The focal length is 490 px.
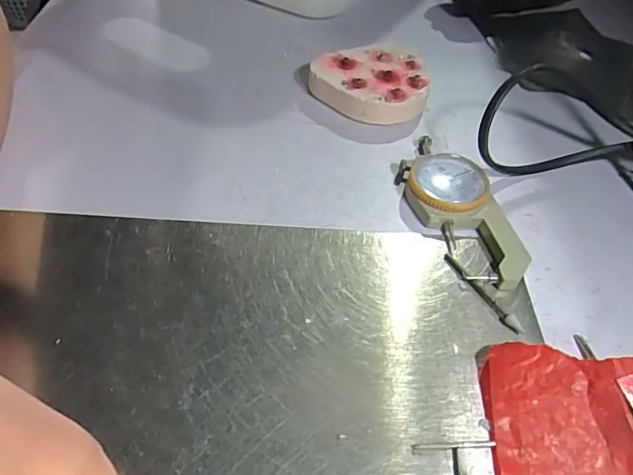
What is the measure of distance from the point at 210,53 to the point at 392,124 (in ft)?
0.416

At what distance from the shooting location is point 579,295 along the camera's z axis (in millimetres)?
211

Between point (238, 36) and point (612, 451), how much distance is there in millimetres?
296

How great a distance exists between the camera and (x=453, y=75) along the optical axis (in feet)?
1.002

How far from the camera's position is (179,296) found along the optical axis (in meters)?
0.194

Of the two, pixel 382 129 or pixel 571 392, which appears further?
pixel 382 129

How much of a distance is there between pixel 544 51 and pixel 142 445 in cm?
34.3

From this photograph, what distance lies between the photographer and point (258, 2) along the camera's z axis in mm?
352

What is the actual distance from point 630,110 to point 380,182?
186 millimetres

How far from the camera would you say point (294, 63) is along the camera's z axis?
0.310m

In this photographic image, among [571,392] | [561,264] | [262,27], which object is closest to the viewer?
[571,392]

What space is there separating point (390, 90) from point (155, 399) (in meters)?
0.195

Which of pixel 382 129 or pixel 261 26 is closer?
pixel 382 129

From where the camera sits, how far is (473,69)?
317 millimetres

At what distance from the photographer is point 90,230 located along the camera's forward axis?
0.702 feet

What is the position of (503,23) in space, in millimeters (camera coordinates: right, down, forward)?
(141, -161, 369)

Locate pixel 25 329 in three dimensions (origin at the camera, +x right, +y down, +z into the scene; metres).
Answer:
(-0.106, 0.033, 0.178)

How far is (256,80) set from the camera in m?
0.291

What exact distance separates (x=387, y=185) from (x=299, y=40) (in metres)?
0.142

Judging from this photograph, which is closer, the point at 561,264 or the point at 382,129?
the point at 561,264

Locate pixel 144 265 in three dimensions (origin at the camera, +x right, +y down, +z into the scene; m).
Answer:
(-0.071, 0.011, 0.200)

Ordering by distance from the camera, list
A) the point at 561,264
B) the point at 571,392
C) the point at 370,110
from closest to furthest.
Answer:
1. the point at 571,392
2. the point at 561,264
3. the point at 370,110

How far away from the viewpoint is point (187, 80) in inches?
11.30
